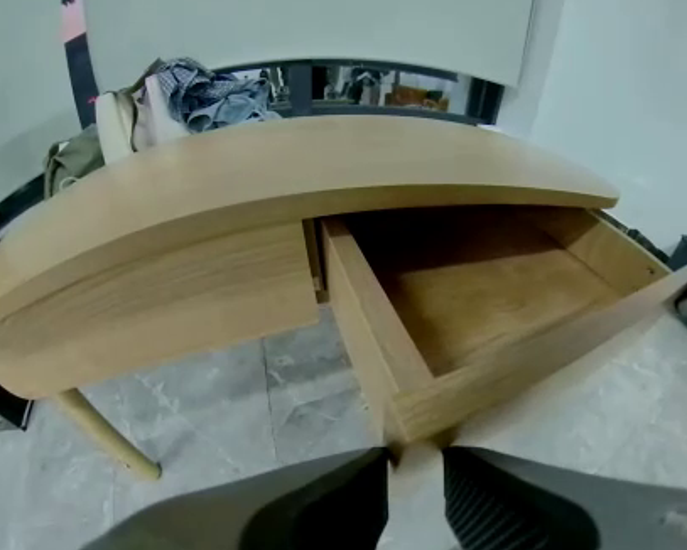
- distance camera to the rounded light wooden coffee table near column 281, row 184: 15 cm
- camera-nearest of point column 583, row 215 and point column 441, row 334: point column 441, row 334
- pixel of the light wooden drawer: column 483, row 301
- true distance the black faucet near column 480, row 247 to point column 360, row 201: not found
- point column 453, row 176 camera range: 16 cm
